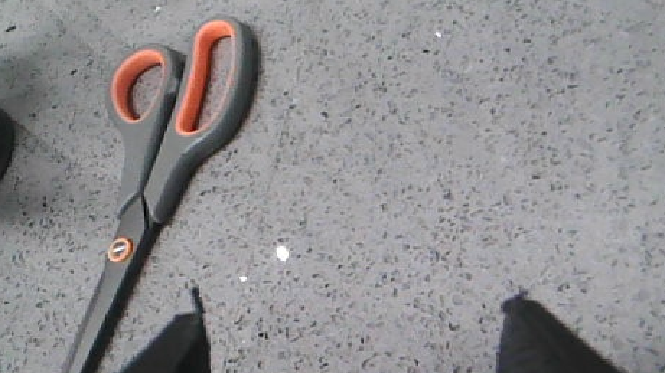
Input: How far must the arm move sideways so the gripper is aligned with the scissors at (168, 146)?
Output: left by 80 mm
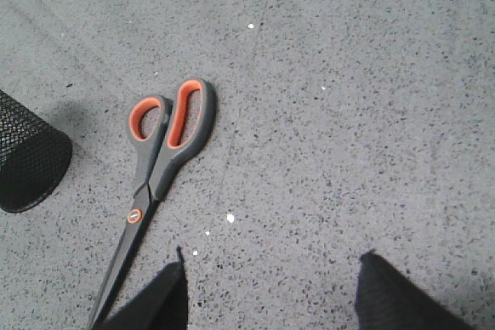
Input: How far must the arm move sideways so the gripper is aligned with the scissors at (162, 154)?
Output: left by 80 mm
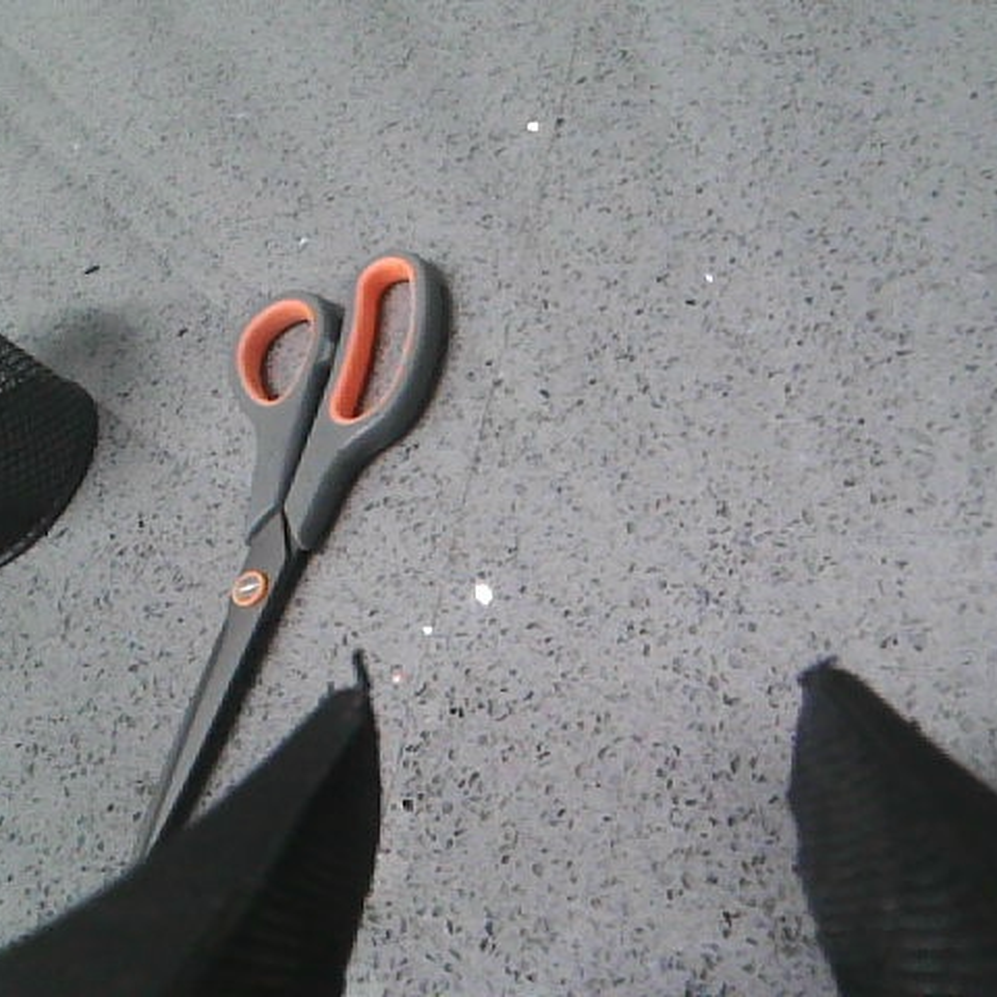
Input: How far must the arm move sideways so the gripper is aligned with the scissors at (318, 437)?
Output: left by 80 mm
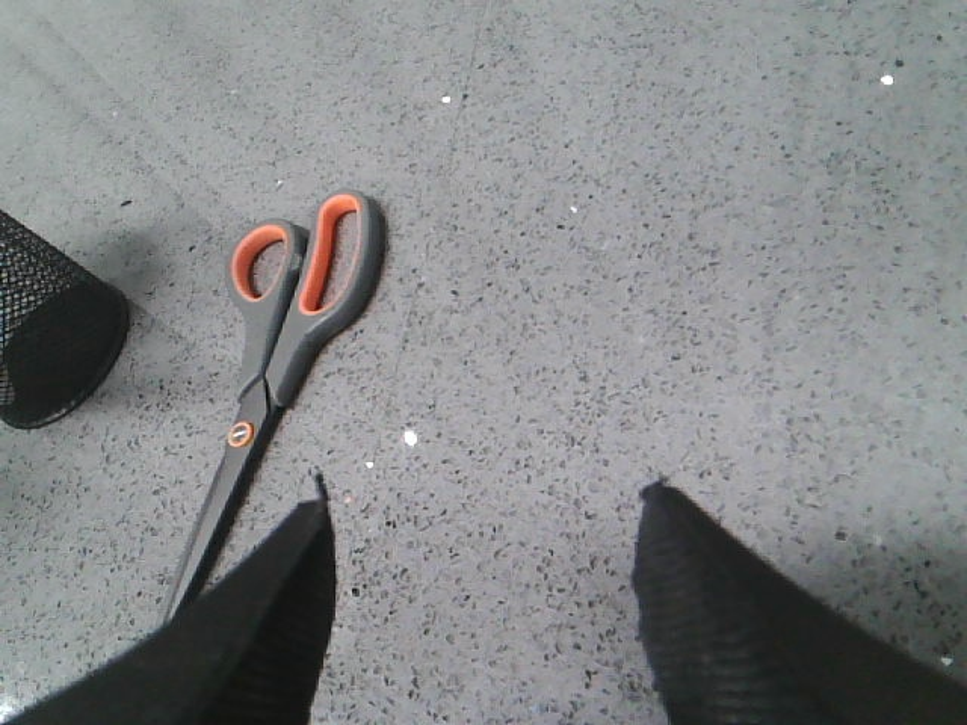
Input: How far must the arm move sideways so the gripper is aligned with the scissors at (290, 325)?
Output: left by 80 mm
